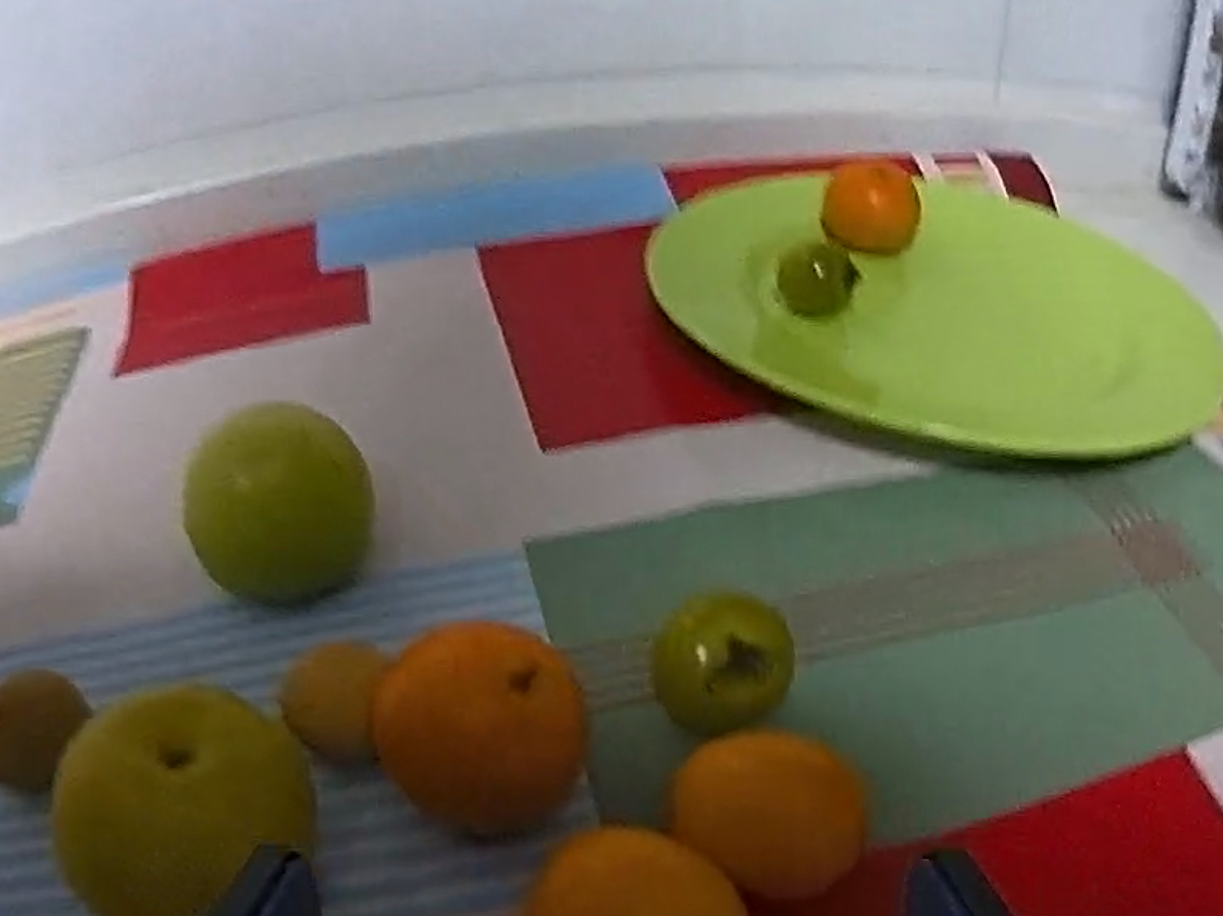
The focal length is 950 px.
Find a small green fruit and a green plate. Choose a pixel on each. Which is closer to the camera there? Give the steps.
Small green fruit: at (720, 665), depth ~ 18.4 cm
Green plate: at (1011, 331), depth ~ 32.1 cm
Compare the depths: 18.4 < 32.1
Closer: small green fruit
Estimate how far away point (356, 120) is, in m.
0.375
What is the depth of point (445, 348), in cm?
32.1
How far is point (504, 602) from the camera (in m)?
0.229
